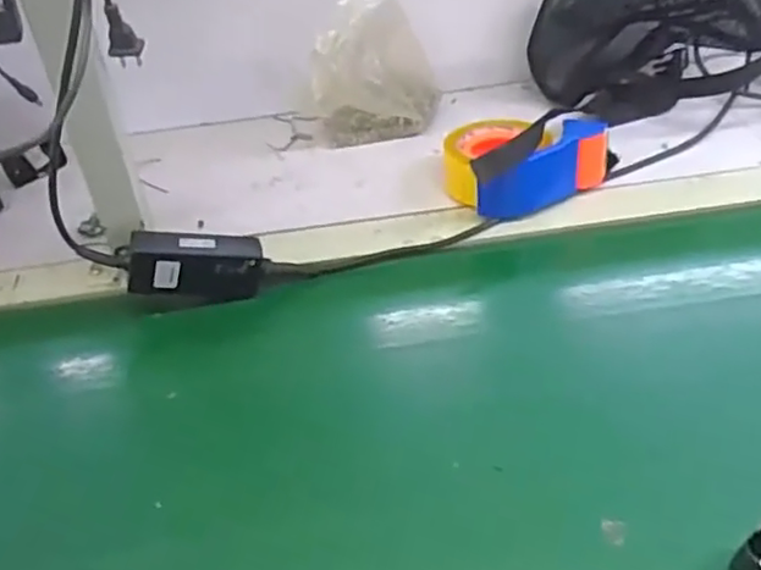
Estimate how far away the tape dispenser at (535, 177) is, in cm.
74.2
